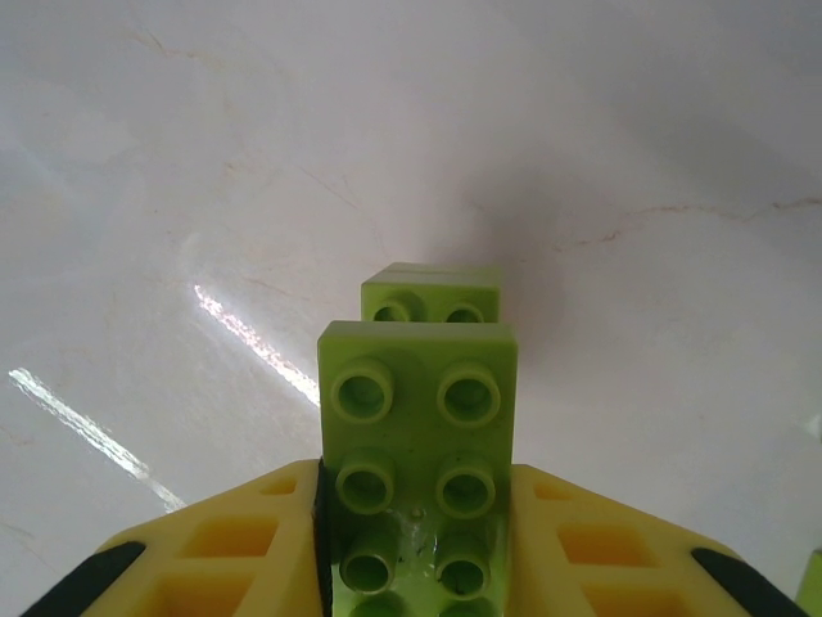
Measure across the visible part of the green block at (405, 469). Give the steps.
Actual size: about 3.0 cm
Edges: (326, 469), (509, 469)
Size in the image = 509 - 326 = 183 px
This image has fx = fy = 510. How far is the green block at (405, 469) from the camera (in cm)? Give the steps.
Depth = focal length * actual size / size in the image = 510 * 3.0 / 183 = 8.4 cm
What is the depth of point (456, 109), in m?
0.17
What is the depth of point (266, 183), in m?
0.19
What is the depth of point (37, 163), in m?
0.21
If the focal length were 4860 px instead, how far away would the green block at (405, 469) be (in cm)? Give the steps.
Depth = focal length * actual size / size in the image = 4860 * 3.0 / 183 = 79.7 cm
